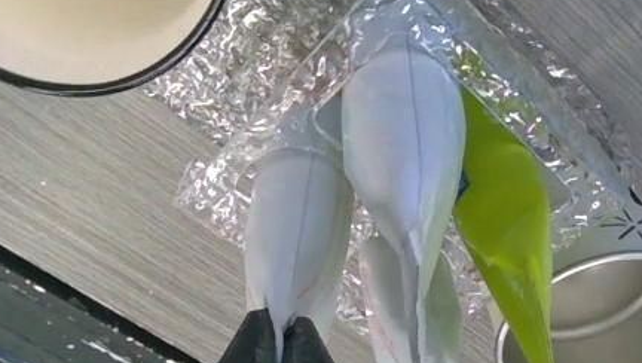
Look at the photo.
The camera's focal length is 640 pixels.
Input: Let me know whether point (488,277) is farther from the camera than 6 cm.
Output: Yes
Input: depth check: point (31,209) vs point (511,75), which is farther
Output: Point (31,209)
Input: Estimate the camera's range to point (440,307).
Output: 14.6 cm
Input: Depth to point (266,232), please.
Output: 15.5 cm
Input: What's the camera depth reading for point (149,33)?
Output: 16.1 cm
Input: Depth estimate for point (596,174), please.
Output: 19.4 cm
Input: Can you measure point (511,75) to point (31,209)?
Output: 22.6 cm
